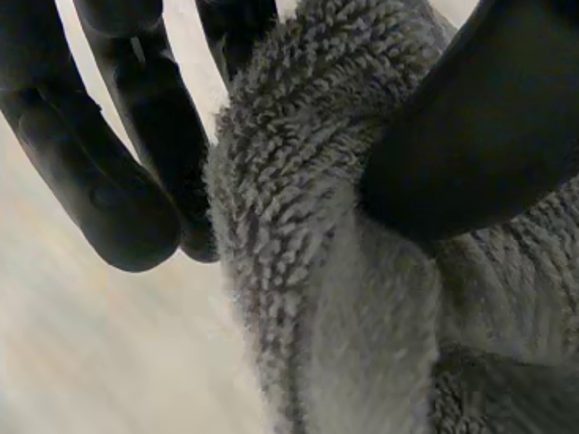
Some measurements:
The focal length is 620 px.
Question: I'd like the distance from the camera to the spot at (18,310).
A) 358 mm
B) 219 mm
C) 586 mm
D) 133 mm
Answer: C

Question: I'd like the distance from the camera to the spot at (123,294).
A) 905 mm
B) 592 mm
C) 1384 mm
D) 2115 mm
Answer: B

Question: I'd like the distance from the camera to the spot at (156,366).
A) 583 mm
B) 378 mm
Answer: A

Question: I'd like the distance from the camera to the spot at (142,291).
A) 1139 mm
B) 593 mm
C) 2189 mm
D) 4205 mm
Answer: B

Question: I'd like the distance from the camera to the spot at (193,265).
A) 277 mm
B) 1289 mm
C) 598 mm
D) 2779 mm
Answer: C

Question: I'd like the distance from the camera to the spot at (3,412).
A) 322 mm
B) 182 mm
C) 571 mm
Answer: C

